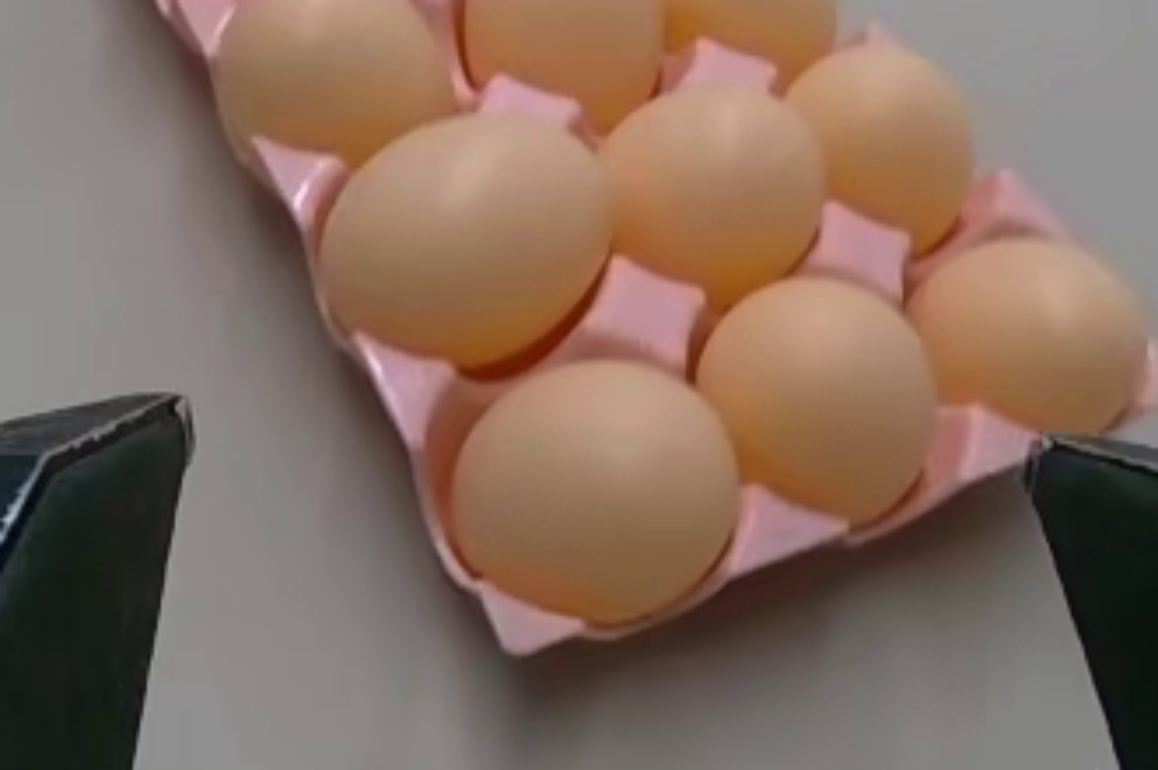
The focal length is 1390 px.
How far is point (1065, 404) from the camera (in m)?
0.229
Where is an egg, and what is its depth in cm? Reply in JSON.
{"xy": [596, 488], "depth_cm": 19.3}
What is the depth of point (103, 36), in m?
0.303
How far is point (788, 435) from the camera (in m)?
0.209
